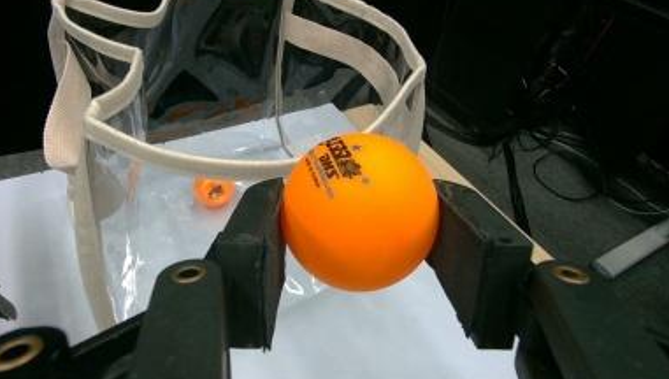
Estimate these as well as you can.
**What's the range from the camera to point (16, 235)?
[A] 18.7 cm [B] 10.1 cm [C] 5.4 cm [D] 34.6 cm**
D

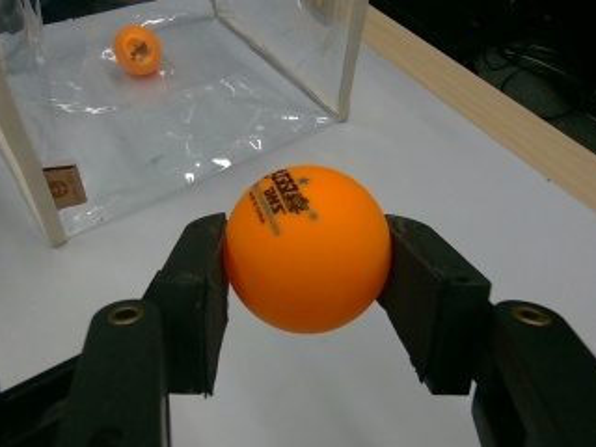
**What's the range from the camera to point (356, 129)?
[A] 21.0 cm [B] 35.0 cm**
B

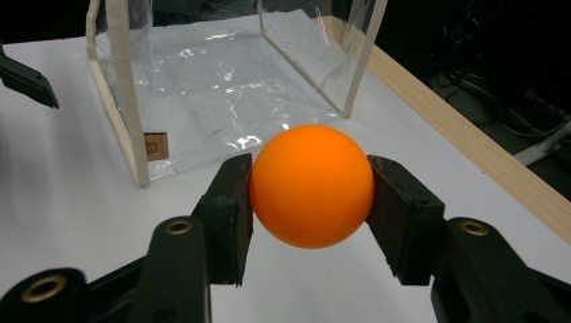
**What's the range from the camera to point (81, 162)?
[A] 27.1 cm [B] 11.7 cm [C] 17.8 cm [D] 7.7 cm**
A

